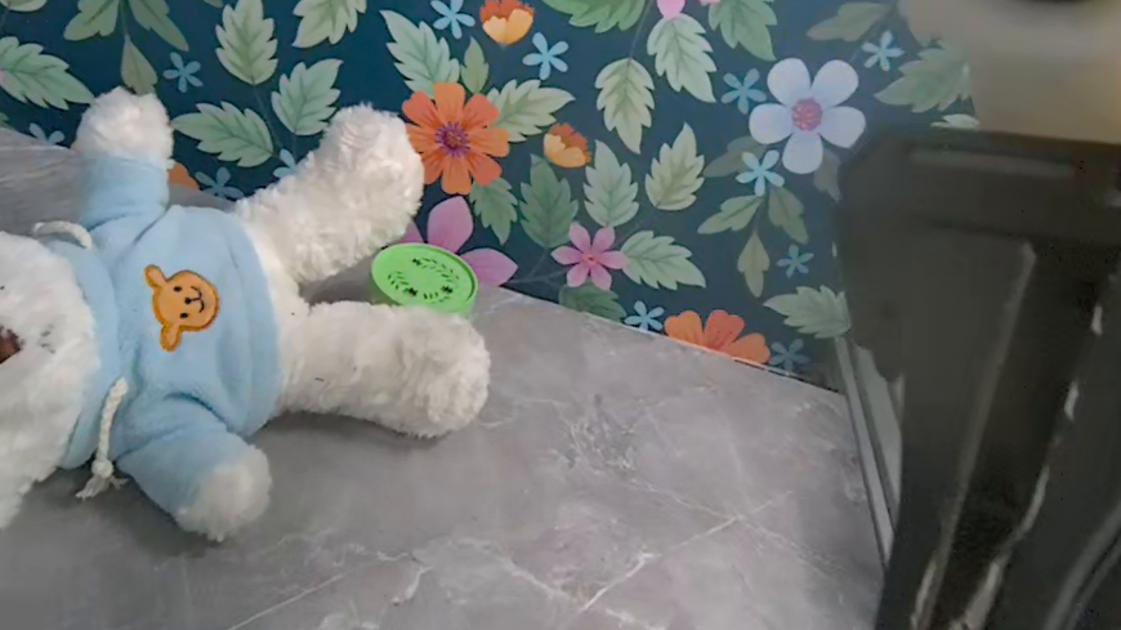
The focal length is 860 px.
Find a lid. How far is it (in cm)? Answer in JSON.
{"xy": [415, 275], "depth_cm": 55.3}
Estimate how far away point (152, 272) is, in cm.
42.4
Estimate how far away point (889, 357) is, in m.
0.16
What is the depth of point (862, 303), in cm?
16.5
